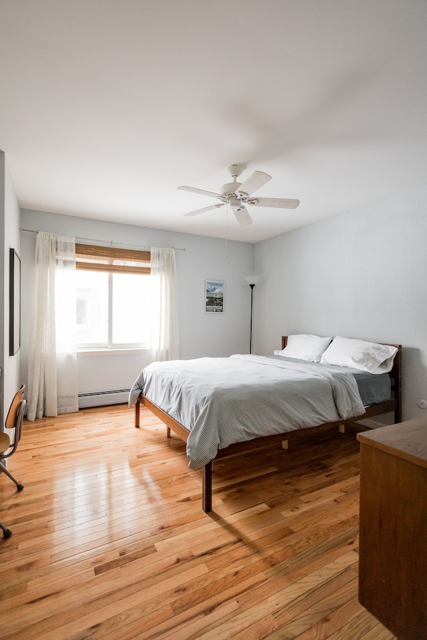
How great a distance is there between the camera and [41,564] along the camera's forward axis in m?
1.63

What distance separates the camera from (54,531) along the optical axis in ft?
6.17

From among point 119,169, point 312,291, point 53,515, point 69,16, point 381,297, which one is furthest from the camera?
point 312,291

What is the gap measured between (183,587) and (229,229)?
4233 millimetres

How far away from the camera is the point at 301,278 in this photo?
15.2 feet

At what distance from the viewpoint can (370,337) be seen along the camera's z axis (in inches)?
143

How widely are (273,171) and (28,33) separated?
199 centimetres

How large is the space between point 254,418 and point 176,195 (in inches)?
98.9

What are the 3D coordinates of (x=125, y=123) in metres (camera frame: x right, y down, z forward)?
(-0.62, -1.39, 2.17)

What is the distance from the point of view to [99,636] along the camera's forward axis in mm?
1262

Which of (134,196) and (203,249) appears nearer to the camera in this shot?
(134,196)

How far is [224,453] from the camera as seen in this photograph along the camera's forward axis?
2.16m

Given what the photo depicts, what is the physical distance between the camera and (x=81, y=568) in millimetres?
1607

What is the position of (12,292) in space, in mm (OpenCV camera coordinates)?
(-1921, -264, 2939)

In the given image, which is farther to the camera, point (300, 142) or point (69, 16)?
point (300, 142)

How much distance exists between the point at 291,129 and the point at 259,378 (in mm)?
1975

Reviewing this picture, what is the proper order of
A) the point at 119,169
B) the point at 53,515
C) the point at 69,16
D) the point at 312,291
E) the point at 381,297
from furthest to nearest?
1. the point at 312,291
2. the point at 381,297
3. the point at 119,169
4. the point at 53,515
5. the point at 69,16

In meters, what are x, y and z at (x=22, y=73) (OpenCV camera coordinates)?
(-1.08, -1.40, 1.74)

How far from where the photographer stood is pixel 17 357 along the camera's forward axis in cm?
352

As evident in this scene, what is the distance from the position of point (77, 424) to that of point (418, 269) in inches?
165

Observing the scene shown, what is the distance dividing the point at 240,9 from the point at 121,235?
351 centimetres

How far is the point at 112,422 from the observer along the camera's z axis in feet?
12.4

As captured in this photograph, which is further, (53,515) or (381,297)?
(381,297)
